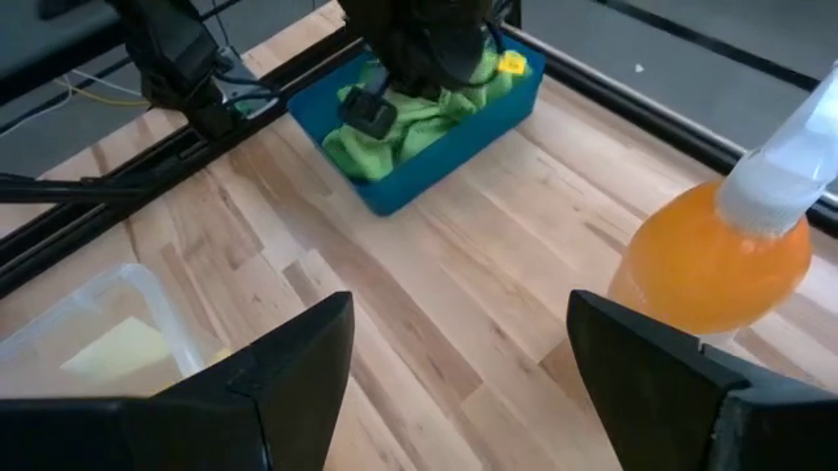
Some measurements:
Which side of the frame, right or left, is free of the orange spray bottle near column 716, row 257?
left

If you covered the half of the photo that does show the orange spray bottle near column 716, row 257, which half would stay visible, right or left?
left

